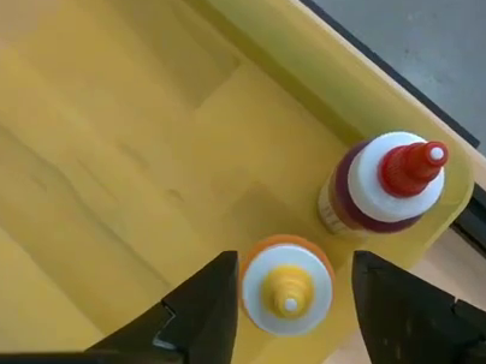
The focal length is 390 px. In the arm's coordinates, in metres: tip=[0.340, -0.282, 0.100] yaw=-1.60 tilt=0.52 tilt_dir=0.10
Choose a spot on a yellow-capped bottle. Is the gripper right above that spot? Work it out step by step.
Yellow-capped bottle: pixel (289, 290)
Spot straight below the gripper: (302, 271)
Offset right in the picture ≈ -0.004 m
Offset up in the picture ≈ -0.005 m
Picture right, in the arm's axes = (cos(yaw), sin(yaw)) = (cos(-1.60), sin(-1.60)) = (-0.029, -1.000)
Picture up, in the arm's axes = (-sin(yaw), cos(yaw)) = (1.000, -0.029)
Move = offset right × picture right + offset up × picture up = -0.004 × (-0.029, -1.000) + (-0.005) × (1.000, -0.029) = (-0.005, 0.004) m
New position = tip + move = (0.340, -0.282) + (-0.005, 0.004) = (0.335, -0.278) m
Distance to move = √((-0.005)² + 0.004²) = 0.006 m
Lined up (within 0.02 m)? 0.006 < 0.02, so yes
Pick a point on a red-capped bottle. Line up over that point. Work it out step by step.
Red-capped bottle: pixel (389, 185)
Spot straight below the gripper: (302, 271)
Offset right in the picture ≈ 0.026 m
Offset up in the picture ≈ 0.027 m
Picture right, in the arm's axes = (cos(yaw), sin(yaw)) = (cos(-1.60), sin(-1.60)) = (-0.029, -1.000)
Picture up, in the arm's axes = (-sin(yaw), cos(yaw)) = (1.000, -0.029)
Move = offset right × picture right + offset up × picture up = 0.026 × (-0.029, -1.000) + 0.027 × (1.000, -0.029) = (0.026, -0.027) m
New position = tip + move = (0.340, -0.282) + (0.026, -0.027) = (0.366, -0.309) m
Distance to move = √(0.026² + (-0.027)²) = 0.037 m
Lined up to begin with (within 0.02 m)? 0.037 ≥ 0.02, so no
